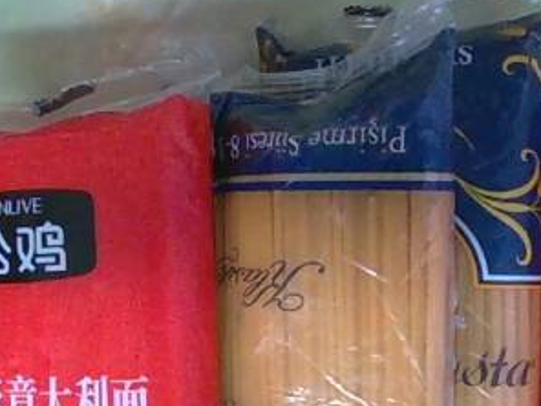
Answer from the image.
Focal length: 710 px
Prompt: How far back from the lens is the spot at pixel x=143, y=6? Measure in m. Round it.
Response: 0.23 meters, roughly.

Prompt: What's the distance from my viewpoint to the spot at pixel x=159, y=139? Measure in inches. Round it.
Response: Roughly 6 inches from the viewpoint.

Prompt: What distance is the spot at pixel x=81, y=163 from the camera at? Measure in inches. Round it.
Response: 6 inches or so.

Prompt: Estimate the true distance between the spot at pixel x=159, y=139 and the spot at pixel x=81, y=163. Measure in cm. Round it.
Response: That's roughly 2 centimeters.

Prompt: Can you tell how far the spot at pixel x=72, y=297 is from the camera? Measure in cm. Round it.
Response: Approximately 16 centimeters.

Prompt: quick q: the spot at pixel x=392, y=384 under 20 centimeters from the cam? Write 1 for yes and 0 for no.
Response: 1

